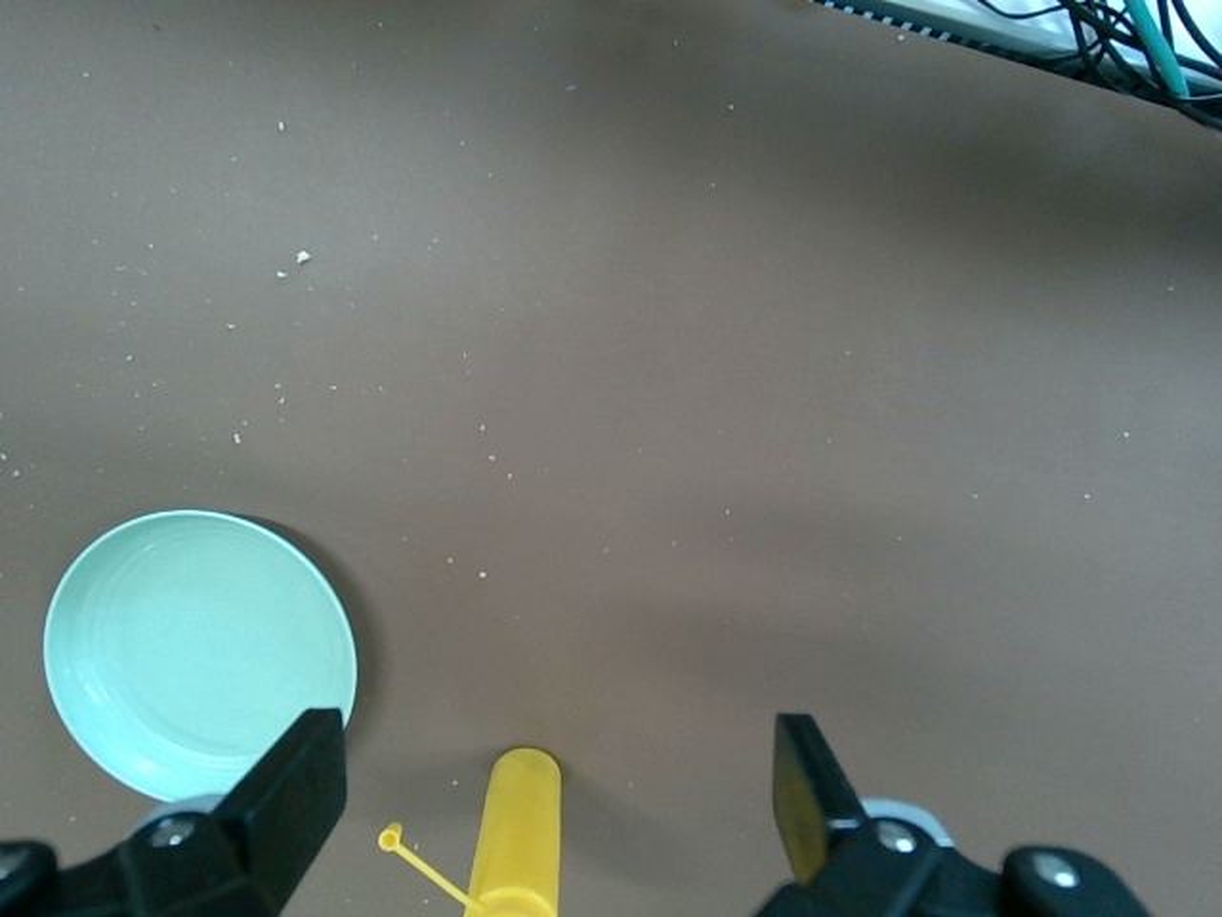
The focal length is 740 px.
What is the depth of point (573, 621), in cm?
48.9
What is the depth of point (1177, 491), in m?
0.477
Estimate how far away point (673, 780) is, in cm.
50.4
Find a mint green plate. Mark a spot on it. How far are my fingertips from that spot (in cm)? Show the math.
Where the fingertips would meet: pixel (567, 731), depth ≈ 16.4 cm
Mint green plate: pixel (197, 631), depth ≈ 48.5 cm
Forward = object depth − fingertip depth = 48.5 − 16.4 = 32.1 cm
Right of the fingertips ≈ -26.6 cm
Down from the fingertips ≈ 5.2 cm
Distance = √(forward² + right² + down²) = √(32.1² + (-26.6)² + 5.2²) = 42.0 cm
